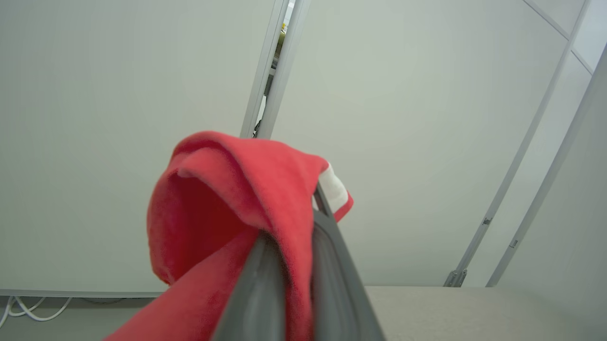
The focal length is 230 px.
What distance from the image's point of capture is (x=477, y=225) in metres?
1.061

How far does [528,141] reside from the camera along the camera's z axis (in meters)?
0.951

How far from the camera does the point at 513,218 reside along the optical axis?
1.005 meters

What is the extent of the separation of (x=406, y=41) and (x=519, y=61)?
0.518m

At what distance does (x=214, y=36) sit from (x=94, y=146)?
0.348m

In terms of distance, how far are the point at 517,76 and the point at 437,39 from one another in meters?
0.421

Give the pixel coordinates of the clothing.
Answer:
(223, 198)

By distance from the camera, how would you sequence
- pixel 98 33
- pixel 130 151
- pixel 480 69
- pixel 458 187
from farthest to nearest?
pixel 458 187, pixel 480 69, pixel 130 151, pixel 98 33

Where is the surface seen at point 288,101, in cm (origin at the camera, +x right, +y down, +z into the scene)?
(-3.4, -17.2, 59.0)

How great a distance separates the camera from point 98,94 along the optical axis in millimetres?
456

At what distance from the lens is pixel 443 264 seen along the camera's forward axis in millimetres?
1076

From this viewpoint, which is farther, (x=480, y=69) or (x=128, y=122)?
(x=480, y=69)

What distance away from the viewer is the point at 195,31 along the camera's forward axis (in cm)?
47.9

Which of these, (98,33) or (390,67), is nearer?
(98,33)

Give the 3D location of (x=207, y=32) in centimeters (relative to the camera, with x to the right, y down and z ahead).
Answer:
(-20.0, -29.2, 48.7)

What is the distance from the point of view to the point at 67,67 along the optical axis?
16.68 inches

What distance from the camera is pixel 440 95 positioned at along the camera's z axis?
72.9 cm

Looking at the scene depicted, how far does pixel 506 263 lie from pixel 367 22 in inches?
47.68
